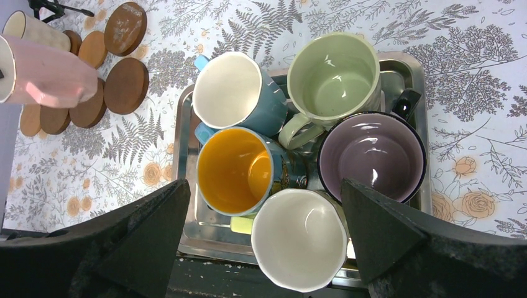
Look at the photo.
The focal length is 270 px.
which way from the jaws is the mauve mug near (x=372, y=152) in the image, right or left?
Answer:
right
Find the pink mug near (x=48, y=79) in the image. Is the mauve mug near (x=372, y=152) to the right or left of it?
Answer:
right
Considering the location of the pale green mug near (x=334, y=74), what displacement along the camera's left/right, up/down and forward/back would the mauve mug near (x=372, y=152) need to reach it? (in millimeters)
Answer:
left 35mm, then up 97mm, then forward 32mm
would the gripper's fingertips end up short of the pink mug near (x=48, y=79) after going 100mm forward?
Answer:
yes
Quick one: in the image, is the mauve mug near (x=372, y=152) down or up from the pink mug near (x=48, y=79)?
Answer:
down
